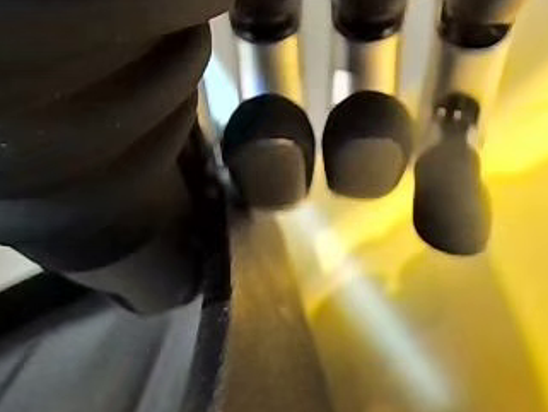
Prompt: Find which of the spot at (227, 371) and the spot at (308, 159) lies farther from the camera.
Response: the spot at (308, 159)

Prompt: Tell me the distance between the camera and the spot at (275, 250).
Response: 4.5 in

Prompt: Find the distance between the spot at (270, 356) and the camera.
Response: 3.6 in

